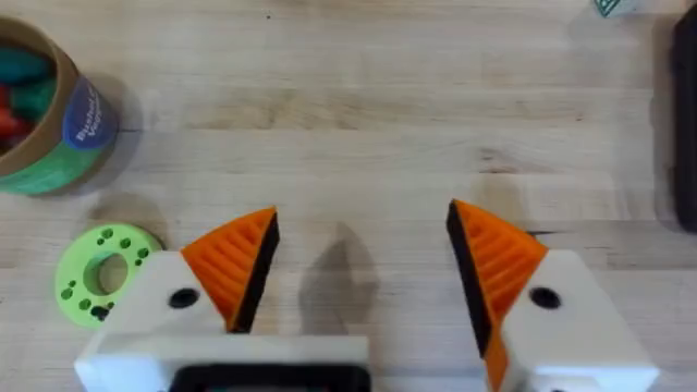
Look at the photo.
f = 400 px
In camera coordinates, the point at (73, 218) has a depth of 374 millimeters.
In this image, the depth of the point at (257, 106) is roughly 406 millimeters.
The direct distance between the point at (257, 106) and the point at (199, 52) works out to 91 millimeters.
